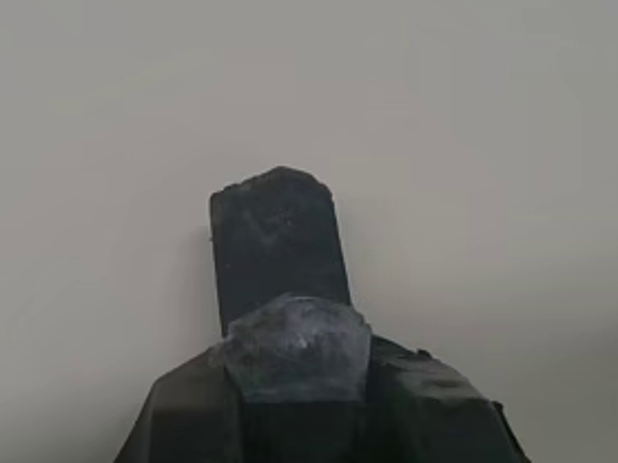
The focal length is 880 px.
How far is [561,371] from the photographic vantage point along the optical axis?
11.1 cm

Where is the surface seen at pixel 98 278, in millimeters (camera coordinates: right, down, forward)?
(-28, 6, 116)

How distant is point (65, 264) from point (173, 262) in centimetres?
1.5

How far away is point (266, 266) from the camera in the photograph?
101 millimetres

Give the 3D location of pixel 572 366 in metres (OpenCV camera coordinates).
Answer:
(0.033, 0.017, 0.112)

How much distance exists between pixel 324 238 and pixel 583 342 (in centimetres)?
3.7

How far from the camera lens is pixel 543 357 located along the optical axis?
0.368 ft

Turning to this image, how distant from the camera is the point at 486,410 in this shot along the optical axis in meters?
0.08

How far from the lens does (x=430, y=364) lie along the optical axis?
8.5cm

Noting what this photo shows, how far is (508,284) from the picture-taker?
4.67 inches

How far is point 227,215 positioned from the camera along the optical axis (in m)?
0.11

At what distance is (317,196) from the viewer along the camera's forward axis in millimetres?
108

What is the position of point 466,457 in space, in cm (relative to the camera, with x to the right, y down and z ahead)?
(1.2, 1.8, 7.1)

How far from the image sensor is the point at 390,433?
77 mm
